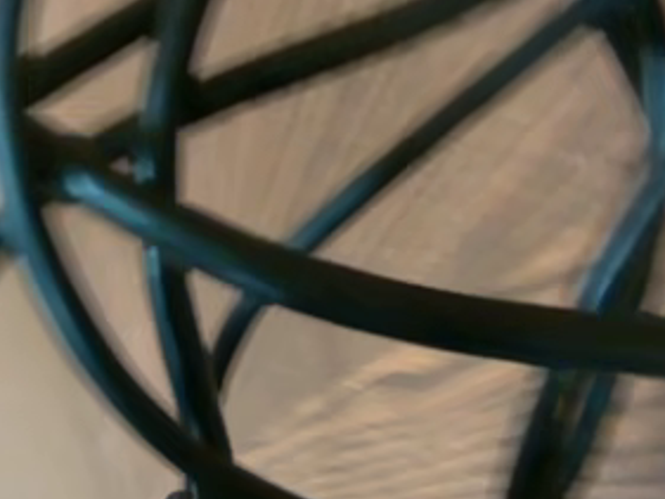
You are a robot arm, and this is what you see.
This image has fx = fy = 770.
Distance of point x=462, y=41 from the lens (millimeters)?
195 millimeters
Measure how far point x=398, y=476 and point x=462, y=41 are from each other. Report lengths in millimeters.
151 millimeters
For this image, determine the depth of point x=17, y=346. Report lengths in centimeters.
91.3 centimeters
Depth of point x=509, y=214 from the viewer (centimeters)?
19.5 centimeters
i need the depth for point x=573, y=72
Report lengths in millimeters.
169 millimeters
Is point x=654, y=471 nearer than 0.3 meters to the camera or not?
yes
